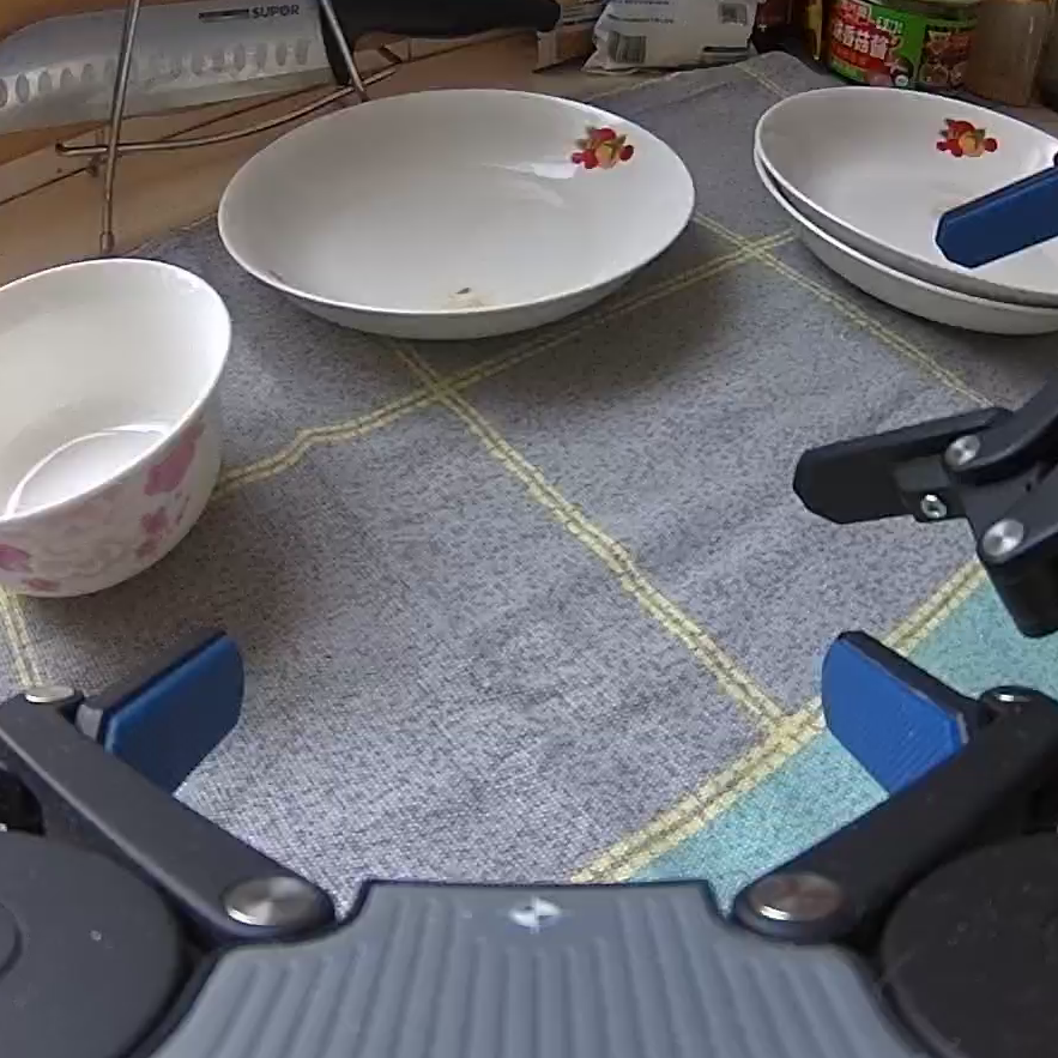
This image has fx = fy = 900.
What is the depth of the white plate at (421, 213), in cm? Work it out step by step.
Real span ~ 17.7 cm
Opposite edges: (218, 214), (690, 214)
Apparent span = 690 - 218 = 472 px
Distance = focal length * real span / apparent span = 900 * 17.7 / 472 = 33.8 cm
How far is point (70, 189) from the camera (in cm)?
41.4
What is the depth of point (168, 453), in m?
0.198
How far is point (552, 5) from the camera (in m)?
0.425
